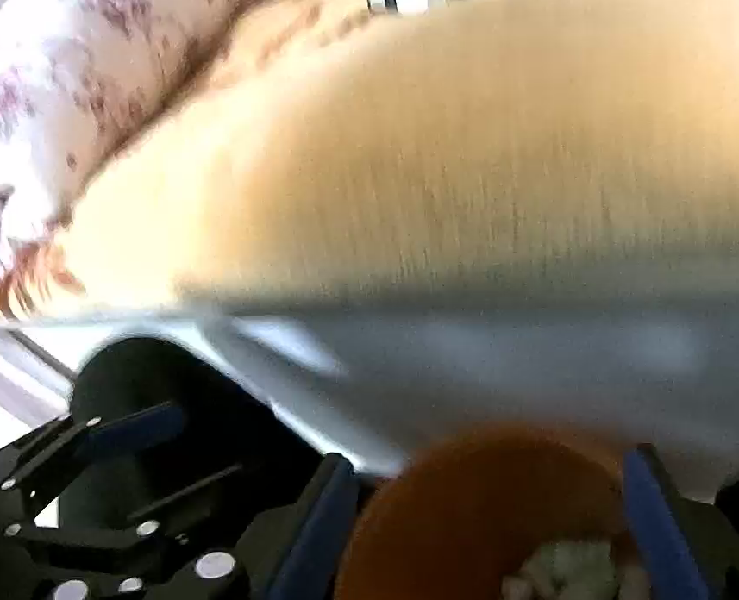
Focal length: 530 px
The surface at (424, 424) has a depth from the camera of 42.6 cm.
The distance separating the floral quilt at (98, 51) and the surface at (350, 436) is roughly 46.7 cm.
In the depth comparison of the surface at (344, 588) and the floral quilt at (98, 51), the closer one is the surface at (344, 588).
